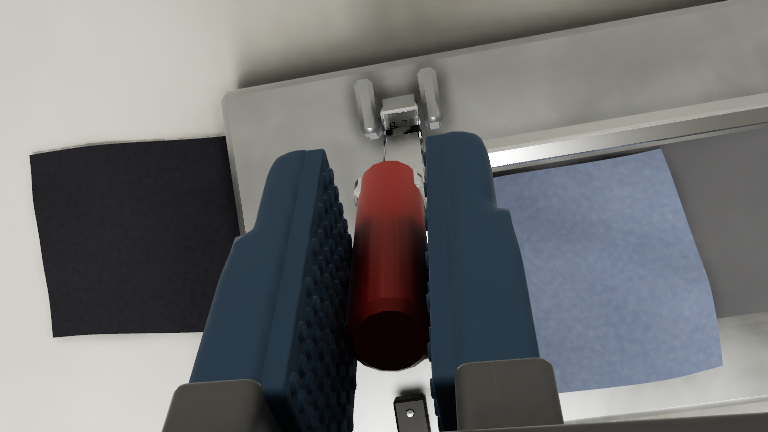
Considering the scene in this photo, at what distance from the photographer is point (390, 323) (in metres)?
0.103

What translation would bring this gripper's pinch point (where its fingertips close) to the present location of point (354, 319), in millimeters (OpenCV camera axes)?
(-6, 16, -27)

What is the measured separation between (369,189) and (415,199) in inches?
0.41

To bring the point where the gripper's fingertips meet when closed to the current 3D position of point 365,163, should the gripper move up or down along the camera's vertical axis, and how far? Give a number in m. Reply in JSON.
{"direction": "up", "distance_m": 0.025}

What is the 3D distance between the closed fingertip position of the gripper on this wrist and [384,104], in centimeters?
16.3

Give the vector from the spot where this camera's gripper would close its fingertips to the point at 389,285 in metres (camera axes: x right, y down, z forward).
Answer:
(0.000, 0.011, -0.025)

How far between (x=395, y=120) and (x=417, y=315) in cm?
18.5

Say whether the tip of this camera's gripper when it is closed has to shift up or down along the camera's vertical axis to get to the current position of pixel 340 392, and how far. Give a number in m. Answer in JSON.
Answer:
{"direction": "down", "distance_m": 0.029}

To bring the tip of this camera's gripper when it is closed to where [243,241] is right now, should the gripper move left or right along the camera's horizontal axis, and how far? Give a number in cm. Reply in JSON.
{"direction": "left", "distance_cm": 2.4}

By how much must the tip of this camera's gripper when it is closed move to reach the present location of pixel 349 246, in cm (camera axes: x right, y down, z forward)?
(-0.8, 0.6, 0.0)

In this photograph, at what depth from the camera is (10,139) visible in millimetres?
356

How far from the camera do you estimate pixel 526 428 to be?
0.214 feet

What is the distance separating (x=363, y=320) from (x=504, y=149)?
0.495 feet

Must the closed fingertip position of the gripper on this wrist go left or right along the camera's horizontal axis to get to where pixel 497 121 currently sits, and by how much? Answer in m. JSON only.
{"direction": "right", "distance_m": 0.051}

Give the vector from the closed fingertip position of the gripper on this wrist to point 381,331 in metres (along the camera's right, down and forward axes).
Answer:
(-0.002, 0.018, -0.027)

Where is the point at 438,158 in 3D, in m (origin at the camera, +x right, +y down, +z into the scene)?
(0.009, -0.010, 0.112)

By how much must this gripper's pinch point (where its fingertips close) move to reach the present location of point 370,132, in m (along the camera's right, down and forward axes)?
(-0.007, -0.037, 0.155)

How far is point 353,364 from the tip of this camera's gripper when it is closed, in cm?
3.0

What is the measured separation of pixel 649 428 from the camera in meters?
0.063

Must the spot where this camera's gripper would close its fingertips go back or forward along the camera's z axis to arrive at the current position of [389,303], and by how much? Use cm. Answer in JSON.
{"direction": "back", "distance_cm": 2.9}
